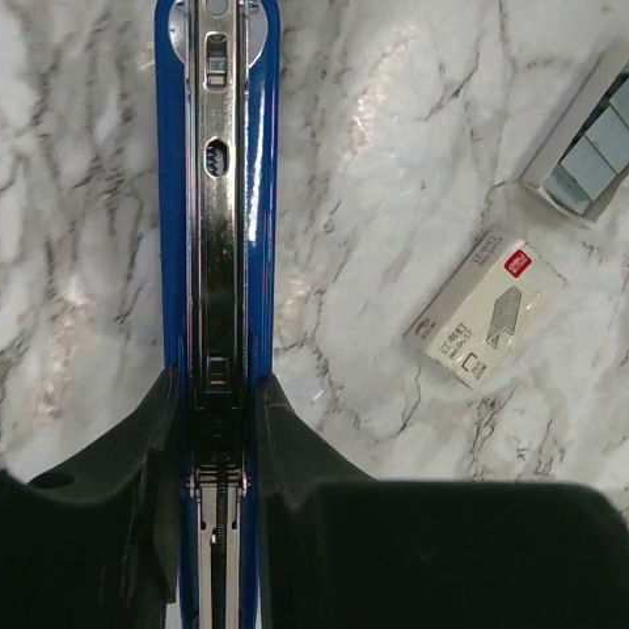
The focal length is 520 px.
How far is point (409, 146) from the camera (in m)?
0.18
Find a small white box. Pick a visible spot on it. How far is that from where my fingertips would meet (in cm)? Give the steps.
Where the fingertips would meet: pixel (223, 385), depth ≈ 14.9 cm
Small white box: pixel (485, 308), depth ≈ 18.9 cm
Forward = object depth - fingertip depth = 18.9 - 14.9 = 4.0 cm
Right of the fingertips ≈ 9.5 cm
Down from the fingertips ≈ -2.3 cm
Total distance = √(forward² + right² + down²) = √(4.0² + 9.5² + (-2.3)²) = 10.6 cm
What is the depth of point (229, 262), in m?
0.12
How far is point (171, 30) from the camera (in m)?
0.12
